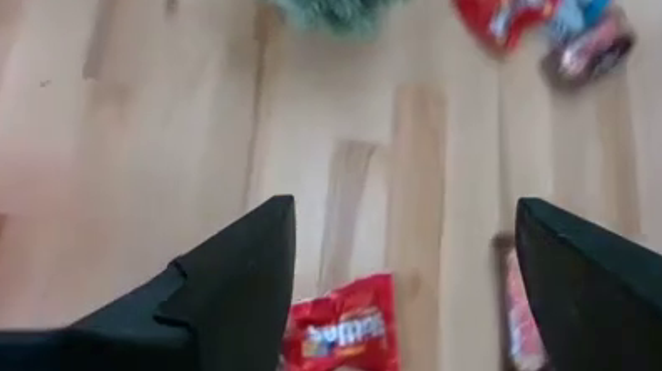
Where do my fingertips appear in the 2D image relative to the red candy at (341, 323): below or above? Above.
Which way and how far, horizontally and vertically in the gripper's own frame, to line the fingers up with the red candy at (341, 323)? 2.2 cm to the left, then 17.7 cm down.
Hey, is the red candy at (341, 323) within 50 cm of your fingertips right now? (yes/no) Yes.
